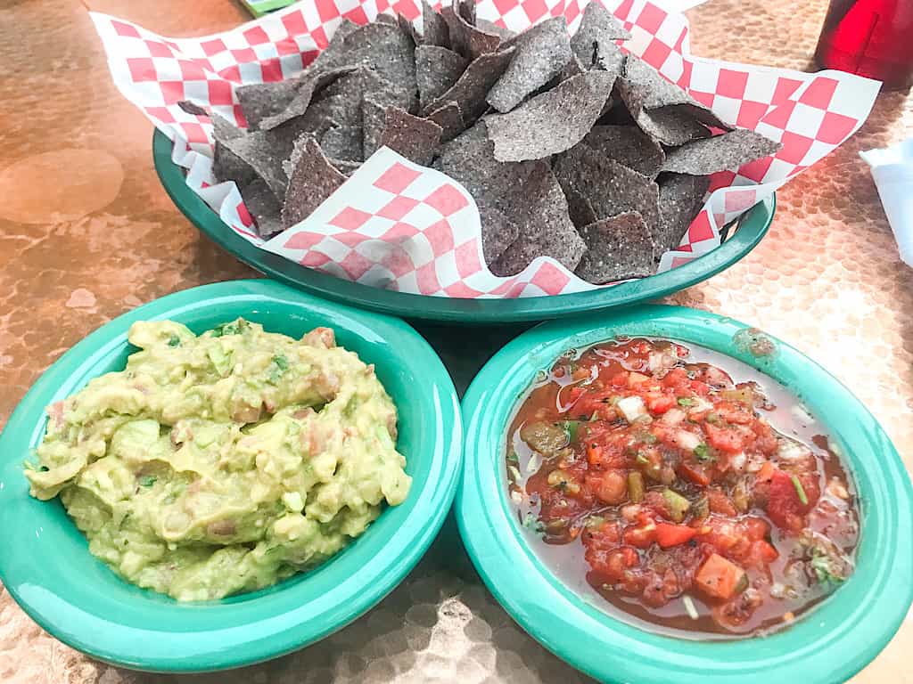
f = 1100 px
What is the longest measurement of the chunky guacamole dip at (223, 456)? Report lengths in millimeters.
~110 millimeters
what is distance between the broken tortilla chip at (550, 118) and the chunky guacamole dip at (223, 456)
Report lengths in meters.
~0.177 meters
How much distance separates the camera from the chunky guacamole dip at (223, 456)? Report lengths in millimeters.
~329 millimeters
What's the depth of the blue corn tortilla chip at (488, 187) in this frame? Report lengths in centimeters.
~41.0 centimeters
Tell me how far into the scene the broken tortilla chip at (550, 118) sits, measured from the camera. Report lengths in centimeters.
~41.1 centimeters
